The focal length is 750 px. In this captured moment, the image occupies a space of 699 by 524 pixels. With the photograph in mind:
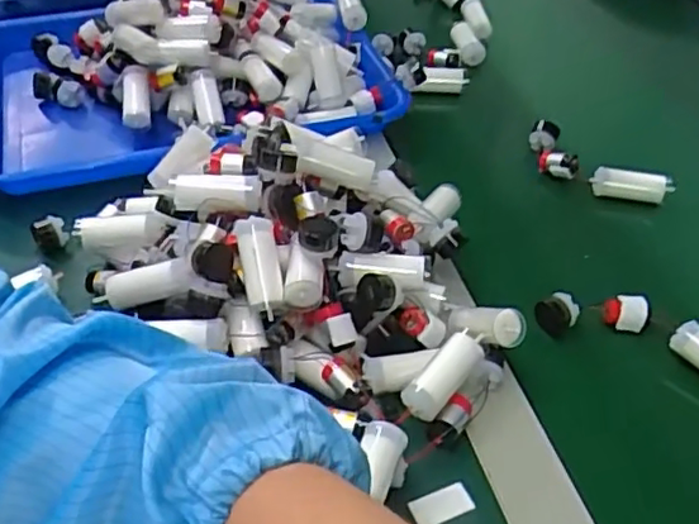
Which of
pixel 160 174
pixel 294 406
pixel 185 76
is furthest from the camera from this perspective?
pixel 185 76

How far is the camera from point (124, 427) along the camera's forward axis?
241 mm

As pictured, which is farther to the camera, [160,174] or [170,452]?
[160,174]

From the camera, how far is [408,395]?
0.39m

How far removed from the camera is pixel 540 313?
46.5 cm

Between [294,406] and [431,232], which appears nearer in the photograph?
[294,406]

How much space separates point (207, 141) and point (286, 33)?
16.2 cm

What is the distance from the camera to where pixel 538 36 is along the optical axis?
946 millimetres

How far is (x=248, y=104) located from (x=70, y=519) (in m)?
0.43

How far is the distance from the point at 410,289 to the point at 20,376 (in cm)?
21.8

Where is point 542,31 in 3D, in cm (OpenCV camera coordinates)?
(24.2, -28.9, 93.9)

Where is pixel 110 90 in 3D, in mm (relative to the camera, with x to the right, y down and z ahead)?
(-195, -140, 612)

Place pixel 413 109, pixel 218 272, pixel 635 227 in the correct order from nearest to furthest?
1. pixel 218 272
2. pixel 413 109
3. pixel 635 227

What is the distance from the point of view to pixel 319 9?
672 mm

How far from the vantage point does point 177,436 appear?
0.23 meters

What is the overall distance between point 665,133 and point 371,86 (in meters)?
0.53

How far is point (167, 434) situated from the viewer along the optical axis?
0.753 feet

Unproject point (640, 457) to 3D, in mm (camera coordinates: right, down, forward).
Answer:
(199, 134, 514)

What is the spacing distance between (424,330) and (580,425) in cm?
15.7

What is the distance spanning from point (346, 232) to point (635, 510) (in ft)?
1.00

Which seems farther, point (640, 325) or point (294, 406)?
point (640, 325)

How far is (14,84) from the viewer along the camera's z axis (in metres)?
0.66

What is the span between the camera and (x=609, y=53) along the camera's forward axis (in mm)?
939
